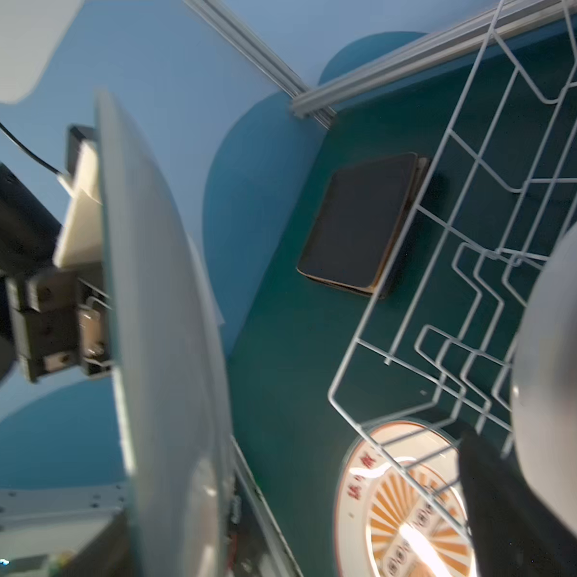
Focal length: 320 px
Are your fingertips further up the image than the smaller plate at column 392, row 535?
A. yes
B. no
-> A.
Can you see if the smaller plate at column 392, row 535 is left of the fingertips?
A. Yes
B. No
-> B.
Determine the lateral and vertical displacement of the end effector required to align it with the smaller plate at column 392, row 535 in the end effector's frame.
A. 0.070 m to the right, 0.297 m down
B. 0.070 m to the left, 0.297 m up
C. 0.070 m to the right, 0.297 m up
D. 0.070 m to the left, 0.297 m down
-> A.
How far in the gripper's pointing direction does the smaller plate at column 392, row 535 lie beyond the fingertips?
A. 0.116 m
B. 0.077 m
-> A.
